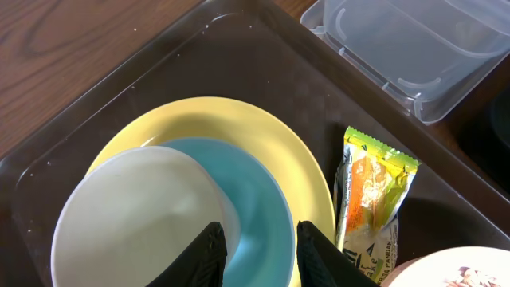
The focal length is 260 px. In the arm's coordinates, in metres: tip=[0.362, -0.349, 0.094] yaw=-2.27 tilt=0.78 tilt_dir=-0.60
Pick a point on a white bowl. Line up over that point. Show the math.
White bowl: pixel (147, 200)
Going straight down, the gripper lands at: (266, 233)
Offset right in the picture ≈ -0.051 m
Offset up in the picture ≈ 0.014 m
Picture right, in the arm's axes = (cos(yaw), sin(yaw)) = (cos(-2.27), sin(-2.27)) = (-0.644, -0.765)
Picture up, in the arm's axes = (-sin(yaw), cos(yaw)) = (0.765, -0.644)
Move = offset right × picture right + offset up × picture up = -0.051 × (-0.644, -0.765) + 0.014 × (0.765, -0.644) = (0.044, 0.030) m
Target = tip + move = (0.362, -0.349) + (0.044, 0.030) = (0.406, -0.319) m
Distance to move = √(0.044² + 0.030²) = 0.053 m
Lined up already (within 0.02 m)? 0.053 ≥ 0.02, so no
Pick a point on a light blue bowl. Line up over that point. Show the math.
Light blue bowl: pixel (260, 264)
Going straight down, the gripper lands at: (266, 233)
Offset right in the picture ≈ -0.003 m
Offset up in the picture ≈ -0.018 m
Picture right, in the arm's axes = (cos(yaw), sin(yaw)) = (cos(-2.27), sin(-2.27)) = (-0.644, -0.765)
Picture up, in the arm's axes = (-sin(yaw), cos(yaw)) = (0.765, -0.644)
Move = offset right × picture right + offset up × picture up = -0.003 × (-0.644, -0.765) + (-0.018) × (0.765, -0.644) = (-0.012, 0.014) m
Target = tip + move = (0.362, -0.349) + (-0.012, 0.014) = (0.350, -0.335) m
Distance to move = √((-0.012)² + 0.014²) = 0.018 m
Lined up already (within 0.02 m)? 0.018 < 0.02, so yes
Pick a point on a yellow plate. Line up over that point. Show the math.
Yellow plate: pixel (221, 119)
Going straight down, the gripper lands at: (266, 233)
Offset right in the picture ≈ -0.035 m
Offset up in the picture ≈ 0.083 m
Picture right, in the arm's axes = (cos(yaw), sin(yaw)) = (cos(-2.27), sin(-2.27)) = (-0.644, -0.765)
Picture up, in the arm's axes = (-sin(yaw), cos(yaw)) = (0.765, -0.644)
Move = offset right × picture right + offset up × picture up = -0.035 × (-0.644, -0.765) + 0.083 × (0.765, -0.644) = (0.086, -0.027) m
Target = tip + move = (0.362, -0.349) + (0.086, -0.027) = (0.448, -0.376) m
Distance to move = √(0.086² + (-0.027)²) = 0.090 m
Lined up already (within 0.02 m)? 0.090 ≥ 0.02, so no
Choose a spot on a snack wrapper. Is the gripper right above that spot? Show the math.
Snack wrapper: pixel (376, 171)
Going straight down, the gripper lands at: (266, 233)
Offset right in the picture ≈ 0.074 m
Offset up in the picture ≈ 0.040 m
Picture right, in the arm's axes = (cos(yaw), sin(yaw)) = (cos(-2.27), sin(-2.27)) = (-0.644, -0.765)
Picture up, in the arm's axes = (-sin(yaw), cos(yaw)) = (0.765, -0.644)
Move = offset right × picture right + offset up × picture up = 0.074 × (-0.644, -0.765) + 0.040 × (0.765, -0.644) = (-0.017, -0.082) m
Target = tip + move = (0.362, -0.349) + (-0.017, -0.082) = (0.345, -0.431) m
Distance to move = √((-0.017)² + (-0.082)²) = 0.084 m
Lined up (within 0.02 m)? 0.084 ≥ 0.02, so no
